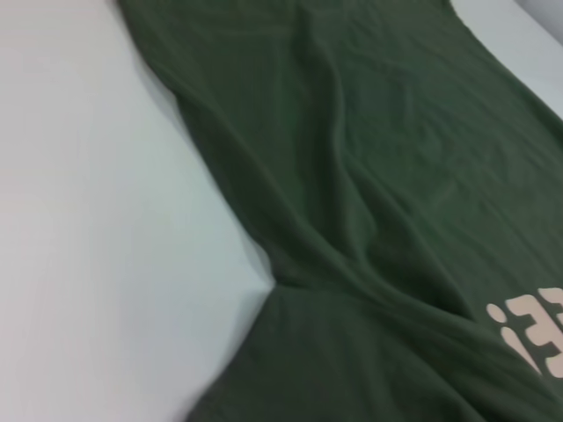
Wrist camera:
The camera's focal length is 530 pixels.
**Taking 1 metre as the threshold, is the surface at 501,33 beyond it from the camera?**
no

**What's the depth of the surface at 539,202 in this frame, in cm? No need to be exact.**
46 centimetres

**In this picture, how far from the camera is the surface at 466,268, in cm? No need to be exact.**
34 centimetres

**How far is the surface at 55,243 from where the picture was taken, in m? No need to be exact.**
0.23 metres

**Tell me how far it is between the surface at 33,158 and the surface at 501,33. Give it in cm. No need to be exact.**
74 centimetres

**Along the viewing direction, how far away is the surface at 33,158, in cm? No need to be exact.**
25 centimetres

